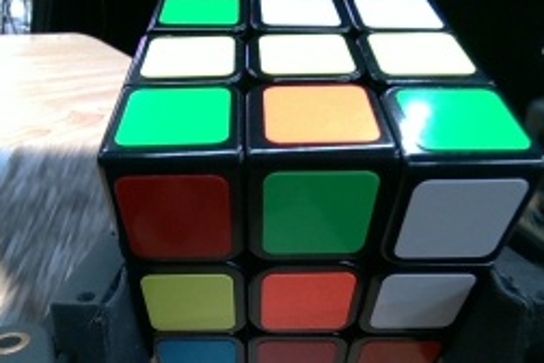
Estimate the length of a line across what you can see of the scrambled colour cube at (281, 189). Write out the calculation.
Actual size: about 6.1 cm
Edge pixels: (109, 189), (532, 189)
Size in the image = 532 - 109 = 423 px
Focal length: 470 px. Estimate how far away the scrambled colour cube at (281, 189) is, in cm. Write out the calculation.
Distance from the camera = focal length * actual size / size in the image = 470 * 6.1 / 423 = 6.8 cm
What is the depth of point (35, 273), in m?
0.185
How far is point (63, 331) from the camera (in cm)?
7.2
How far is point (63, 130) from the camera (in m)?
0.390
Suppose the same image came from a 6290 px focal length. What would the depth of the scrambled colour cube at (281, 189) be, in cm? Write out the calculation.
Distance from the camera = focal length * actual size / size in the image = 6290 * 6.1 / 423 = 90.7 cm
